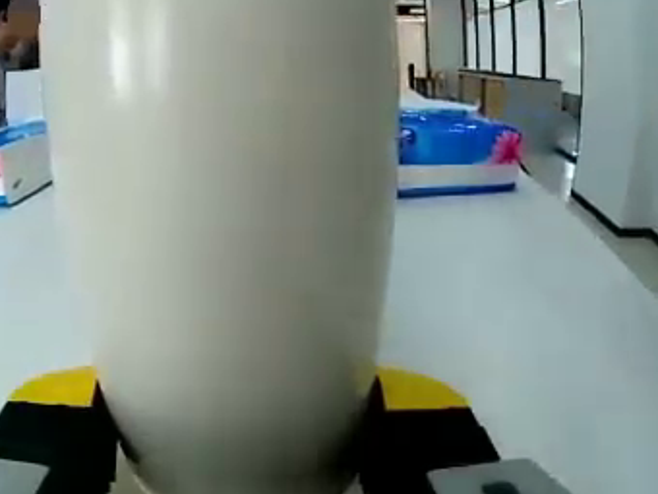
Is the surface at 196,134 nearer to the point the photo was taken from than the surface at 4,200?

Yep

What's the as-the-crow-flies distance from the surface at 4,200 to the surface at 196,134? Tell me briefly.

Taking depth into account, the surface at 4,200 and the surface at 196,134 are 13.4 inches apart.

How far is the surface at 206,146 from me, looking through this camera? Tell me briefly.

Relative to the camera, the surface at 206,146 sits at a depth of 2.0 inches.

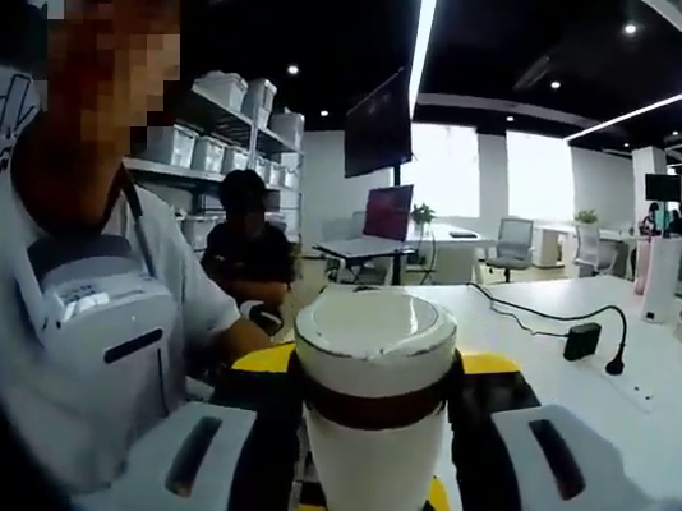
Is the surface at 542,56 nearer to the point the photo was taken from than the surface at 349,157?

Nope

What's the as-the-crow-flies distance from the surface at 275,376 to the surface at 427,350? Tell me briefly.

Taking depth into account, the surface at 275,376 and the surface at 427,350 are 2.0 inches apart.

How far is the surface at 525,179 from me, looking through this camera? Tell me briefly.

Relative to the camera, the surface at 525,179 sits at a depth of 163.1 inches.

